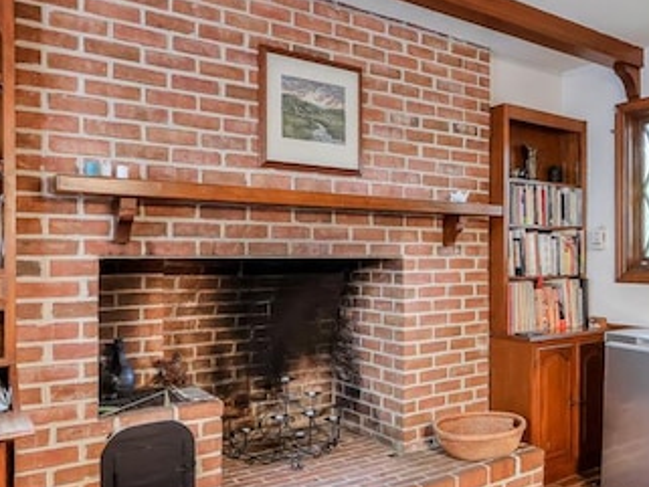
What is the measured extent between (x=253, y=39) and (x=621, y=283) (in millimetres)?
2274

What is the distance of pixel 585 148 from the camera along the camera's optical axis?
11.6ft

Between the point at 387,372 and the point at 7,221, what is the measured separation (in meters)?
1.72

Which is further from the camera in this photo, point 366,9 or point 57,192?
point 366,9

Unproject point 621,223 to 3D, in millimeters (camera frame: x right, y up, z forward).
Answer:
(1668, 120, 3276)

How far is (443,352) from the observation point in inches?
122

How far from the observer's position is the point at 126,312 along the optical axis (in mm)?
2855

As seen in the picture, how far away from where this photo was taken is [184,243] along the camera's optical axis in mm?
2489

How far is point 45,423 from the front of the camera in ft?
7.32

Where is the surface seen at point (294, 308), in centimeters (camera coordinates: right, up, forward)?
(-14, -34, 327)

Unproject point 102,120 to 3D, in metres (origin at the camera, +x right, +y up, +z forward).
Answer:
(-0.74, 0.41, 2.38)

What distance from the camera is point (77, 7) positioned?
2353 mm

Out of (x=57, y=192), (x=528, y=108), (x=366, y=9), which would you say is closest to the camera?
(x=57, y=192)

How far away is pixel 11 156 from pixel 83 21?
1.78 feet

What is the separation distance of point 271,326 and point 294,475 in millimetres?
792

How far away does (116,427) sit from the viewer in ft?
7.66

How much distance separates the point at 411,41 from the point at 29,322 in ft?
6.62

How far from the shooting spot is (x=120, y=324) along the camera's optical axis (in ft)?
9.32

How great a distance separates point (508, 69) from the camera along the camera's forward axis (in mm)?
3532

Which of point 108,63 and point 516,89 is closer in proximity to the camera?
point 108,63

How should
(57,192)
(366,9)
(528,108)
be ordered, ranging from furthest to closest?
(528,108) → (366,9) → (57,192)

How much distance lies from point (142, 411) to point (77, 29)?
133 centimetres

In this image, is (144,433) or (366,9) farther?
(366,9)
